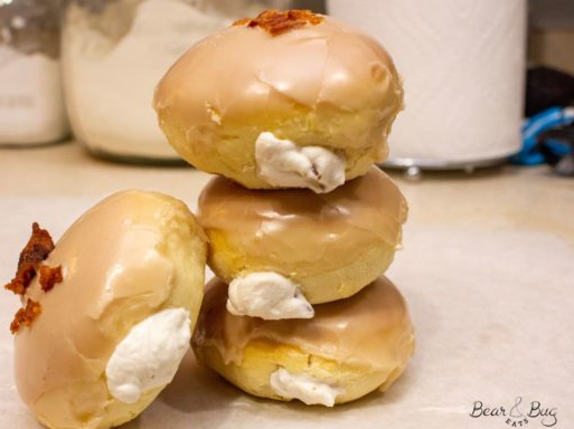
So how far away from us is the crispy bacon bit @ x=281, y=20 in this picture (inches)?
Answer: 18.0 inches.
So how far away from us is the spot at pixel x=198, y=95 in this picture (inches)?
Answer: 17.6 inches.
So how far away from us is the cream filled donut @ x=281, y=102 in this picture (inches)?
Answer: 17.1 inches.
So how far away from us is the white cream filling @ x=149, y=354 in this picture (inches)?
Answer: 17.0 inches.
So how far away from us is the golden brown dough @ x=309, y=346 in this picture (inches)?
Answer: 18.6 inches.
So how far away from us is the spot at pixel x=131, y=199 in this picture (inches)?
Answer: 18.2 inches.
